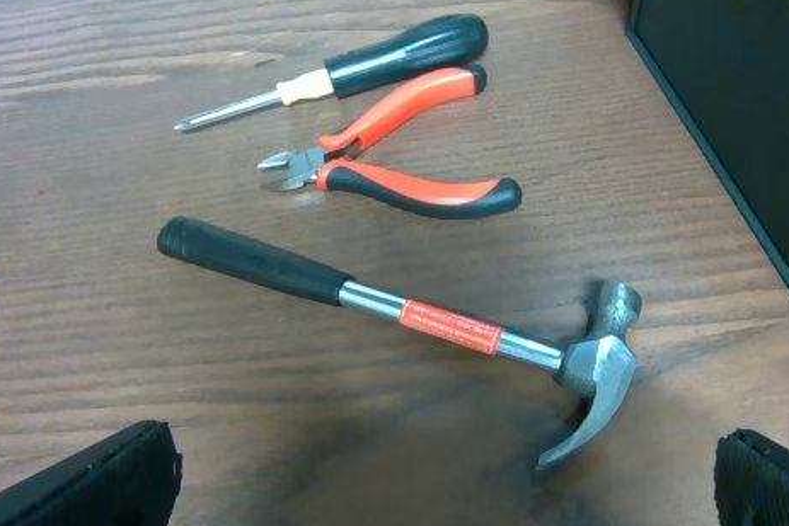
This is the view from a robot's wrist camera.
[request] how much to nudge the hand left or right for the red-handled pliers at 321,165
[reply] left 5.3 centimeters
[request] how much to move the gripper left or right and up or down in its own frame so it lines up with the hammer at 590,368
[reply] right 4.4 centimeters, down 3.4 centimeters
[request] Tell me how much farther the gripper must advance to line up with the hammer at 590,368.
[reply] ~6.9 centimeters
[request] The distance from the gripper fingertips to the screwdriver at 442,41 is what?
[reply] ~20.5 centimeters
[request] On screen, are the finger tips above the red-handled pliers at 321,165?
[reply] no
